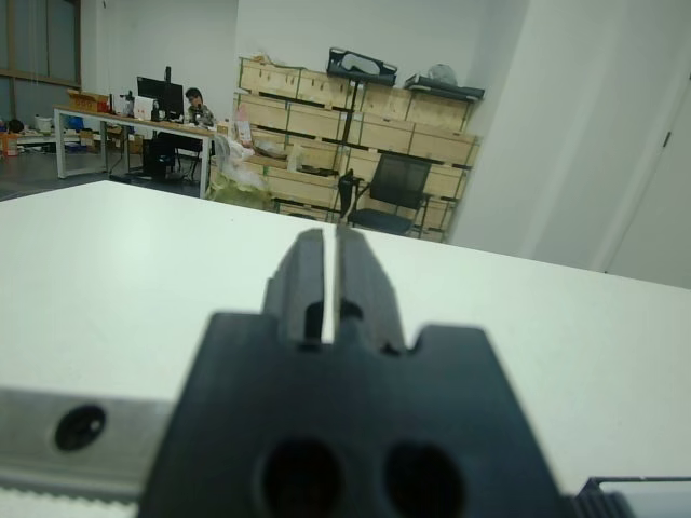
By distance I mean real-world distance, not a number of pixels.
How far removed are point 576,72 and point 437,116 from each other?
1.034 meters

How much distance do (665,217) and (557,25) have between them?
1.479 meters

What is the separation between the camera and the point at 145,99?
3.102 meters

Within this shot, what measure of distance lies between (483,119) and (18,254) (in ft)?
9.823

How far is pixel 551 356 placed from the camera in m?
0.331

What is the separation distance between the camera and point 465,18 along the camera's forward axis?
295.2 centimetres

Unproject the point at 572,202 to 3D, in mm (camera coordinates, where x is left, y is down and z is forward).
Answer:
(-1845, -435, 2377)

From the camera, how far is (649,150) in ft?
7.017

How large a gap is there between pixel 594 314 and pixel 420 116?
2878 millimetres

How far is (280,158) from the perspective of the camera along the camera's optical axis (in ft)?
9.903

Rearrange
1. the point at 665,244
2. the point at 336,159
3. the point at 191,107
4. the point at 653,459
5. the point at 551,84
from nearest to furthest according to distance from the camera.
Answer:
the point at 653,459 < the point at 665,244 < the point at 551,84 < the point at 336,159 < the point at 191,107

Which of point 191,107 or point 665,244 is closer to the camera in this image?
point 665,244

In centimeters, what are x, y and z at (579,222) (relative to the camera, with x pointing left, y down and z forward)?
(-191.3, -28.4, 240.0)

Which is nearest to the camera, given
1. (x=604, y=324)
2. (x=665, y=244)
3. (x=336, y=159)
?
(x=604, y=324)

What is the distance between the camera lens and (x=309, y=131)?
3002 mm

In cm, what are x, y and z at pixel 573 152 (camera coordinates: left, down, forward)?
(-179.3, -78.2, 229.3)

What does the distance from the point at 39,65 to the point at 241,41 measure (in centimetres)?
261.8

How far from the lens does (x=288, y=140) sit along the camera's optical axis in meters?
3.017

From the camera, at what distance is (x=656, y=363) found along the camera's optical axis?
14.22 inches

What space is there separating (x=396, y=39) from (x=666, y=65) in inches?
82.61

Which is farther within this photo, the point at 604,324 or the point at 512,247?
the point at 512,247

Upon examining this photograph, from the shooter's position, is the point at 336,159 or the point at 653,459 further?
the point at 336,159

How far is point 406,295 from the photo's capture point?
409 mm
